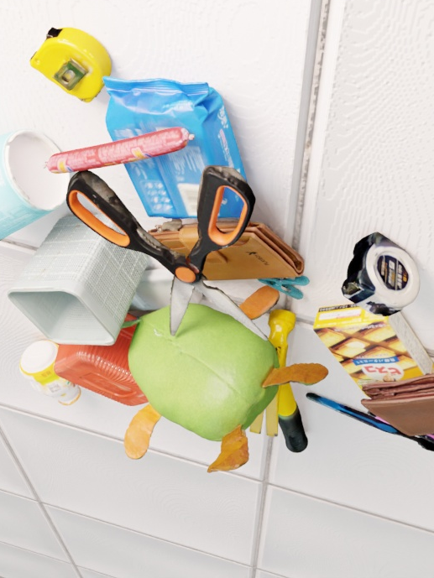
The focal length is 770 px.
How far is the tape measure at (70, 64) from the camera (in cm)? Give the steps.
Edges: (40, 45), (103, 86)
Physical size ≈ 6.1 cm
Size in pixels = √((103 − 40)² + (86 − 45)²) = 75 px
Distance = focal length × physical size ÷ size in pixels = 770 × 6.1 ÷ 75 = 62.6 cm
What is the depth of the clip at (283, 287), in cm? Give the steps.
Edges: (260, 282), (308, 277)
Physical size ≈ 5.0 cm
Size in pixels = √((308 − 260)² + (282 − 277)²) = 48 px
Distance = focal length × physical size ÷ size in pixels = 770 × 5.0 ÷ 48 = 80.2 cm
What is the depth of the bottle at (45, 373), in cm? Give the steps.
Edges: (35, 341), (68, 405)
Physical size ≈ 10.0 cm
Size in pixels = √((68 − 35)² + (405 − 341)²) = 72 px
Distance = focal length × physical size ÷ size in pixels = 770 × 10.0 ÷ 72 = 106.9 cm
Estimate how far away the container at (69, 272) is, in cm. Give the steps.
Edges: (104, 238), (48, 338)
Physical size ≈ 11.8 cm
Size in pixels = √((104 − 48)² + (338 − 238)²) = 115 px
Distance = focal length × physical size ÷ size in pixels = 770 × 11.8 ÷ 115 = 79.0 cm
